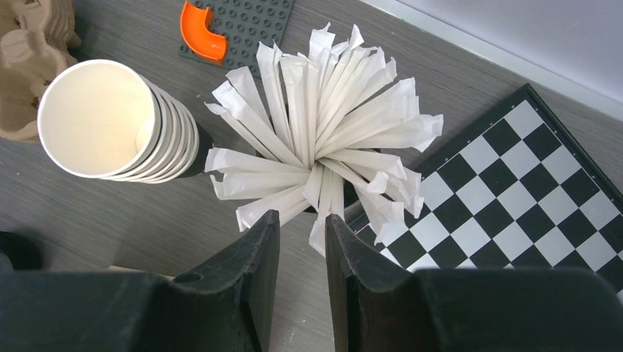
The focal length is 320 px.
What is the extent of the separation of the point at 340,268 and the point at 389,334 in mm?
36

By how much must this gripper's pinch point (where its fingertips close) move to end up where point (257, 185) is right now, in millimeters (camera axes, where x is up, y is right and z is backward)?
(14, -32, -71)

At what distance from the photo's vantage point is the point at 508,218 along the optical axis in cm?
38.6

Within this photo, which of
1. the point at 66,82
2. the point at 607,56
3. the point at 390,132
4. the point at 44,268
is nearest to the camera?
the point at 390,132

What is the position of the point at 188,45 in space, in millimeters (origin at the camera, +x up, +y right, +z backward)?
(171, -151, -399)

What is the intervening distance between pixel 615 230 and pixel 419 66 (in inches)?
12.31

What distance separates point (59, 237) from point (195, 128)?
0.28 meters

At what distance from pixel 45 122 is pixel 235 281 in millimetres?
249

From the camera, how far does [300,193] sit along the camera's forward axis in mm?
231

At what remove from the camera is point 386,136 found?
213mm

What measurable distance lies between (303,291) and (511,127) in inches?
13.13

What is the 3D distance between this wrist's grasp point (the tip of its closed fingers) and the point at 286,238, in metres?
0.27

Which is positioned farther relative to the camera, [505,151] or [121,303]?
[505,151]

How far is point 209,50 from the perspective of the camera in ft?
1.33

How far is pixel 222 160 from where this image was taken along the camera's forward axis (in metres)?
0.20

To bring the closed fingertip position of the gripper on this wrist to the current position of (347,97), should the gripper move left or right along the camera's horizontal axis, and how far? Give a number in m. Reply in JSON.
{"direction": "right", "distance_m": 0.029}

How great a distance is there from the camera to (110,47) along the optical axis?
0.43 meters

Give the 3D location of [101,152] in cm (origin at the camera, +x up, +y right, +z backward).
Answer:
(2.2, -17.0, -26.0)

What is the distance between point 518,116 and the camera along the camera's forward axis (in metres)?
0.39

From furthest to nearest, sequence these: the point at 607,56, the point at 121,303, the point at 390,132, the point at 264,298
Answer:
the point at 607,56
the point at 390,132
the point at 264,298
the point at 121,303

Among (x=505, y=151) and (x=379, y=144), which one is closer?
(x=379, y=144)

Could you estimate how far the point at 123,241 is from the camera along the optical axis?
41.9cm

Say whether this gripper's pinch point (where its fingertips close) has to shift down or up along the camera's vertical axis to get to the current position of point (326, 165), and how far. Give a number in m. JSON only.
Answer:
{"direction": "up", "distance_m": 0.029}

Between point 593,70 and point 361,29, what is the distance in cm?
28.7

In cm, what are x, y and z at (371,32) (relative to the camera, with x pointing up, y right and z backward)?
(19.7, 8.5, -42.2)

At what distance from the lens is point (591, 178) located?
1.268 ft

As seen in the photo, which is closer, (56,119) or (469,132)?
(56,119)
